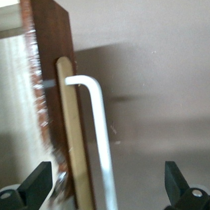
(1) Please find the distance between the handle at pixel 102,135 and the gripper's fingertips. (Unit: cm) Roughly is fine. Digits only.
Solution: 3
